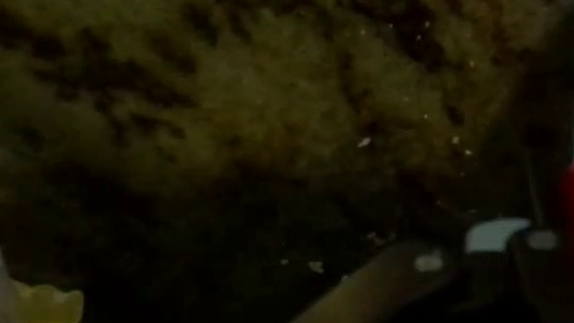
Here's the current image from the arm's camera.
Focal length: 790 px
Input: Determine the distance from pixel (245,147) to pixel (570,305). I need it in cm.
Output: ~16.1 centimetres
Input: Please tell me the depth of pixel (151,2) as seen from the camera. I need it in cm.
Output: ~23.0 centimetres
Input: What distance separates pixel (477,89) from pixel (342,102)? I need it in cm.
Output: ~4.4 centimetres
